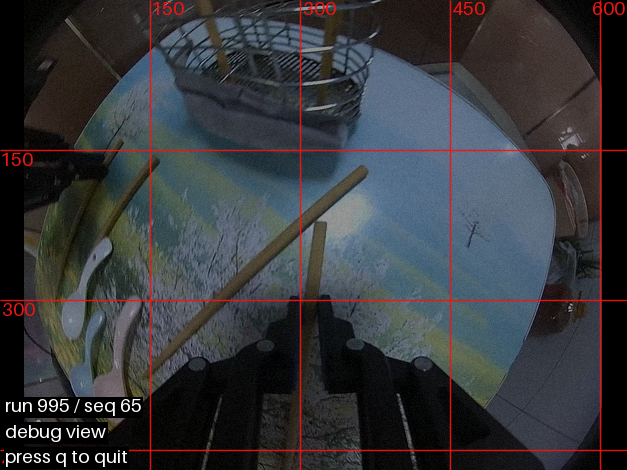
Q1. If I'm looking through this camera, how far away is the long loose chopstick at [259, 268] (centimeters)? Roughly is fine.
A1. 13 cm.

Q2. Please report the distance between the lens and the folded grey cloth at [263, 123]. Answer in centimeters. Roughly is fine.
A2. It's about 10 cm away.

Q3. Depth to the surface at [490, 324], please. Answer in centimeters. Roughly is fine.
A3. The camera is 12 cm from the surface at [490, 324].

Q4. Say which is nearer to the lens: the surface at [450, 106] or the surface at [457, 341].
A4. I'd say the surface at [457, 341].

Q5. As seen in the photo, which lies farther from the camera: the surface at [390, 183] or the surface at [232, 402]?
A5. The surface at [390, 183] is deeper.

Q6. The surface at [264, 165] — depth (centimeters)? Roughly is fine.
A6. Roughly 14 cm from the viewpoint.

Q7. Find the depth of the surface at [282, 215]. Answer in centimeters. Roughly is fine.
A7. Maybe 13 cm.

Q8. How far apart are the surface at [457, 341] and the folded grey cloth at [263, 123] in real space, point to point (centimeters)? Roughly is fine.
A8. About 19 cm apart.

